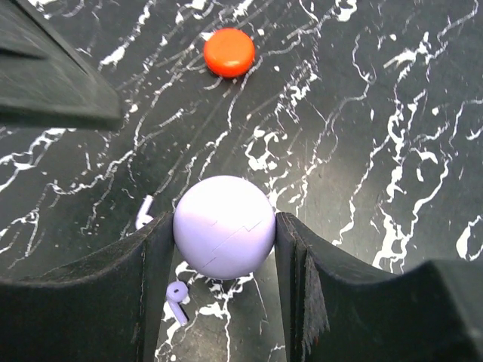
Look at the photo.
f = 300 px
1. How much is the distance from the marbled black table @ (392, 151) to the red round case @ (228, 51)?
It comes to 7.0 inches.
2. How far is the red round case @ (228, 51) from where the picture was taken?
It's about 11.0 inches away.
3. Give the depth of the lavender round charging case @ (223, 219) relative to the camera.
5.2 inches, roughly.
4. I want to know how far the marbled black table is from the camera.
Looks like 10.5 inches.
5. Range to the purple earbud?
The purple earbud sits about 8.9 inches away.
